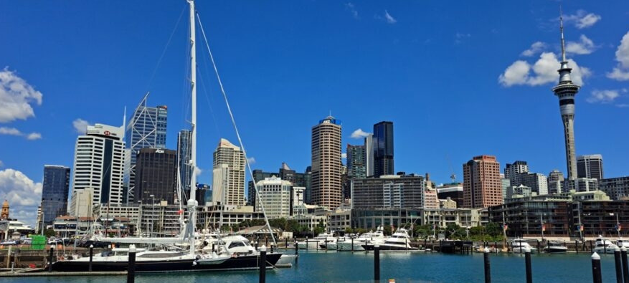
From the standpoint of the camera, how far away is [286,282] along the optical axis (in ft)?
219

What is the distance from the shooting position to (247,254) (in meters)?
77.3

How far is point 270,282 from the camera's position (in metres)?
66.1

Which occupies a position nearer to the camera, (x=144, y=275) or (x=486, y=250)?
(x=486, y=250)

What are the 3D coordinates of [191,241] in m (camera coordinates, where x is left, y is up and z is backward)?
(16.02, -13.05, -72.02)

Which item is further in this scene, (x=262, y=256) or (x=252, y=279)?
(x=252, y=279)

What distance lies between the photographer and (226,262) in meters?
73.9

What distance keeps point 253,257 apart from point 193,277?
10.3 metres

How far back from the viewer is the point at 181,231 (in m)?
77.4

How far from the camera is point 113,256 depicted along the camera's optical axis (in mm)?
73996

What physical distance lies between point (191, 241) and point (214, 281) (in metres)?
8.71

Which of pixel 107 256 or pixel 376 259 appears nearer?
pixel 376 259

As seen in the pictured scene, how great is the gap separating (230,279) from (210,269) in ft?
20.2

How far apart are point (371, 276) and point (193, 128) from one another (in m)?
32.2

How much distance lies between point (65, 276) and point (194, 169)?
2104cm

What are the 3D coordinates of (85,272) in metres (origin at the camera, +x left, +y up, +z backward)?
(29.08, -16.71, -70.50)

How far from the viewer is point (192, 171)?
68.2 meters

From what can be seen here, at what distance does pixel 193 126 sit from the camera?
221 feet

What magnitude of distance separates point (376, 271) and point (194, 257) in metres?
33.9

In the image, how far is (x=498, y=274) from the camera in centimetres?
7565

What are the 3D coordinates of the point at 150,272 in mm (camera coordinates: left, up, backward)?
(21101, -16968, -71294)
